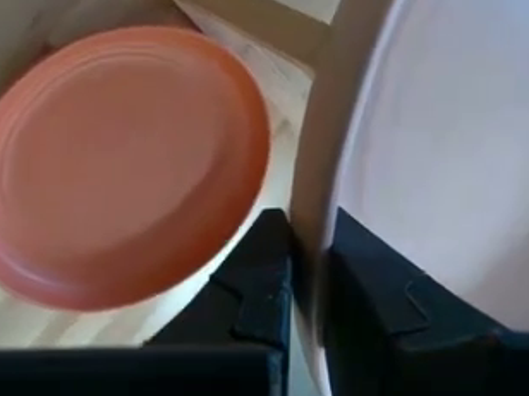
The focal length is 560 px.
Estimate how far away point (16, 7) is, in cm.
29.2
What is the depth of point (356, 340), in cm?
7.2
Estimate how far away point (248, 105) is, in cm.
37.3
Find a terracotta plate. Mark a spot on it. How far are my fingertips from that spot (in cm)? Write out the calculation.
Where the fingertips would meet: pixel (302, 232), depth: about 10.9 cm
Terracotta plate: pixel (119, 163), depth: about 35.7 cm
Ahead = object depth - fingertip depth = 35.7 - 10.9 = 24.8 cm
Right of the fingertips: about -9.3 cm
Down from the fingertips: about -0.2 cm
Distance = sqrt(ahead^2 + right^2 + down^2) = sqrt(24.8^2 + (-9.3)^2 + (-0.2)^2) = 26.5 cm
